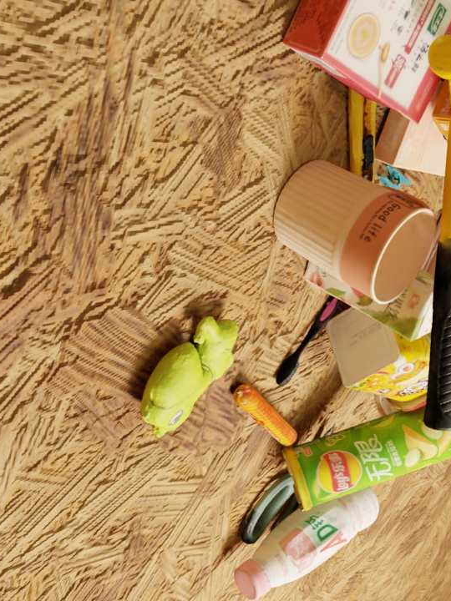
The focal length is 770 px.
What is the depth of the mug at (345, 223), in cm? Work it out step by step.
Edges: (284, 184), (423, 265)
Physical span ≈ 13.2 cm
Span in pixels = √((423 − 284)² + (265 − 184)²) = 161 px
Depth = focal length × physical span ÷ span in pixels = 770 × 13.2 ÷ 161 = 63.1 cm
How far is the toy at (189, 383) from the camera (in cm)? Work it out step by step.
Edges: (233, 320), (147, 423)
Physical span ≈ 10.6 cm
Span in pixels = √((233 − 147)² + (423 − 320)²) = 134 px
Depth = focal length × physical span ÷ span in pixels = 770 × 10.6 ÷ 134 = 60.9 cm
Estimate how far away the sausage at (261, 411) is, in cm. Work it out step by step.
Edges: (235, 387), (295, 441)
Physical span ≈ 7.9 cm
Span in pixels = √((295 − 235)² + (441 − 387)²) = 81 px
Depth = focal length × physical span ÷ span in pixels = 770 × 7.9 ÷ 81 = 75.1 cm
